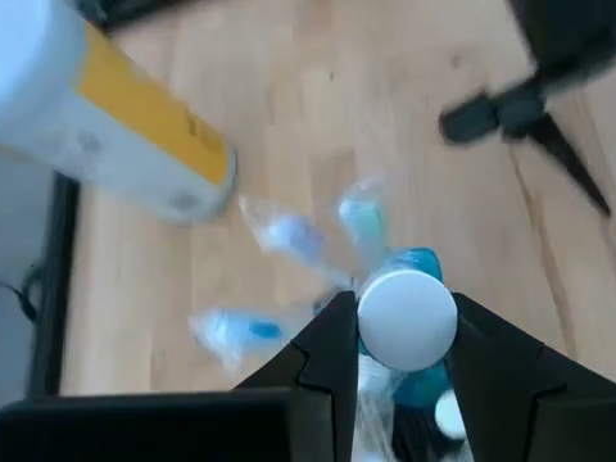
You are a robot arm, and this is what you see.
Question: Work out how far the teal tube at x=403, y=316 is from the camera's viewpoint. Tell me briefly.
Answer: Around 9.1 centimetres.

